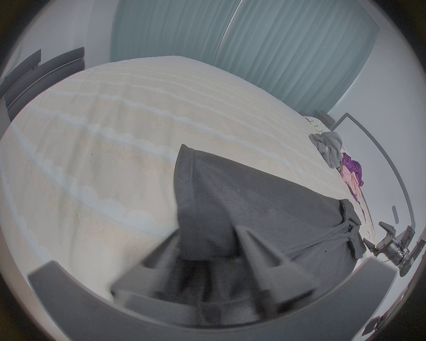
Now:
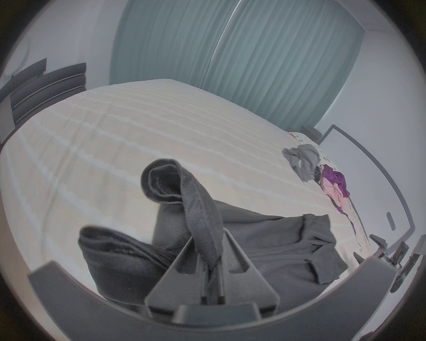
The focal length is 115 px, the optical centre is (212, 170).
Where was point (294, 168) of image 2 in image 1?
[322, 154]
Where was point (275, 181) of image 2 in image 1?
[315, 166]
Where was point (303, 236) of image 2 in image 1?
[345, 217]
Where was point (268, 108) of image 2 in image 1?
[283, 90]
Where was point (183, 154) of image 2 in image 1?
[246, 134]
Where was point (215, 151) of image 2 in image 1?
[268, 134]
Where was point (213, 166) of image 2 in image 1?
[275, 150]
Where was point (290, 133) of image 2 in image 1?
[305, 117]
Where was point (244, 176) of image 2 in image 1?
[297, 161]
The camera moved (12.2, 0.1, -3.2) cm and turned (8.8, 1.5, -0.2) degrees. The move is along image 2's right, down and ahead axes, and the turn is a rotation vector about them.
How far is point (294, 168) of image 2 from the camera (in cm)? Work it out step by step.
Same point in image 1: (322, 154)
Lens distortion: too large to triangulate
Depth by eye ≈ 44.0 cm
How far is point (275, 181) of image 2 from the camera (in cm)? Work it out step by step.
Same point in image 1: (315, 166)
Lens distortion: too large to triangulate
Depth by eye ≈ 32.1 cm
